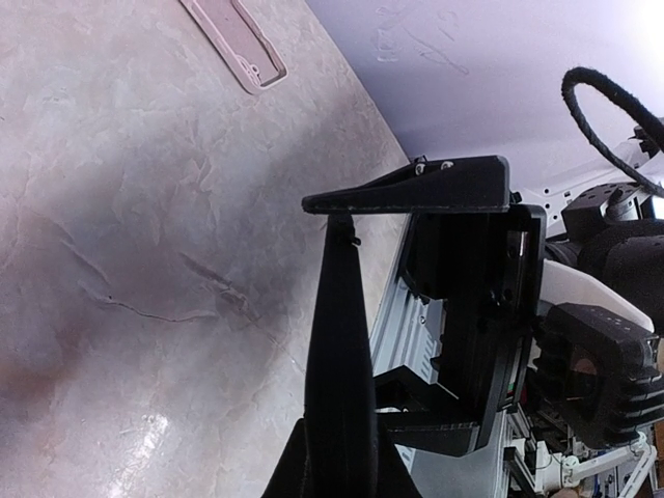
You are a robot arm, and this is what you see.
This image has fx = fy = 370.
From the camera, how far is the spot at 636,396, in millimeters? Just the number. 67
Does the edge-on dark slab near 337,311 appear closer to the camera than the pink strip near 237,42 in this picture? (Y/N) Y
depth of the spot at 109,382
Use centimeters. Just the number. 15.3
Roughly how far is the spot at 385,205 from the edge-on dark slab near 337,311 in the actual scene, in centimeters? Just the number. 6.3
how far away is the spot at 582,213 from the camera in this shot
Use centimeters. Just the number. 21.8
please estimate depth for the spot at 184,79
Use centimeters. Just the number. 24.7
